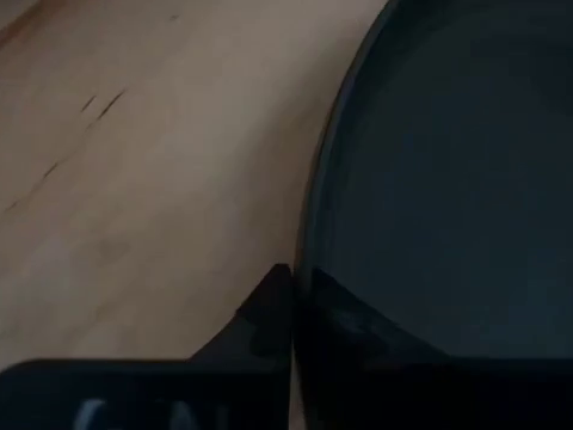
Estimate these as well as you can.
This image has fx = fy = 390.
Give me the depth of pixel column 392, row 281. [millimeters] I'd say 123 mm.
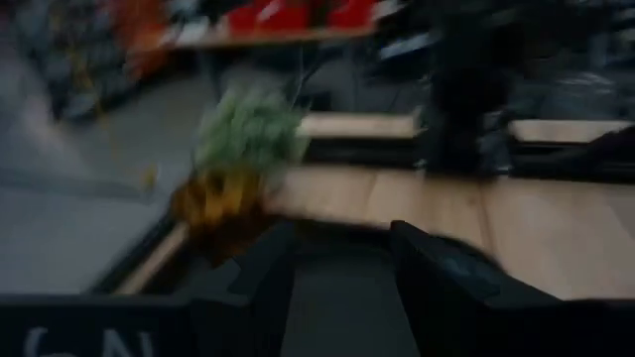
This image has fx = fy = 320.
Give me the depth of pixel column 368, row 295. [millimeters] I'd say 303 mm.
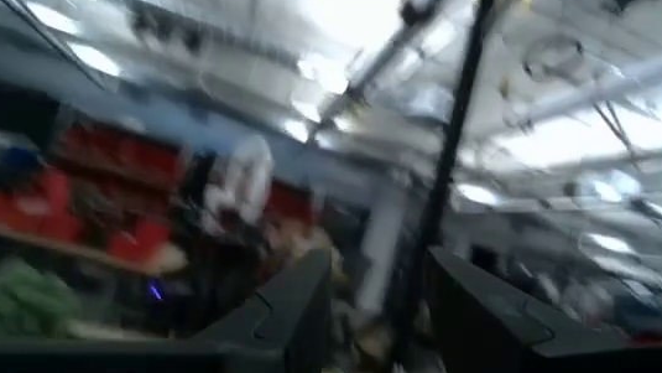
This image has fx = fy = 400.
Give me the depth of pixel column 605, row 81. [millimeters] I'd say 2684 mm.
